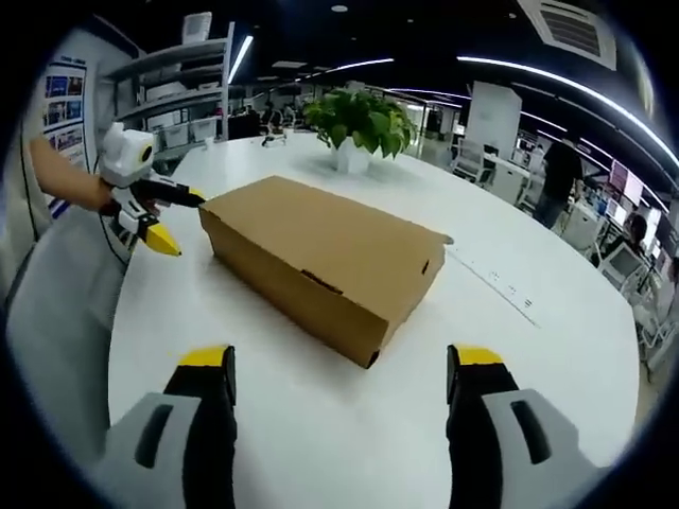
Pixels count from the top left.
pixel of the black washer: Can't see any black washer.
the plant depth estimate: 59 centimeters.
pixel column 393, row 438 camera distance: 14 centimeters.
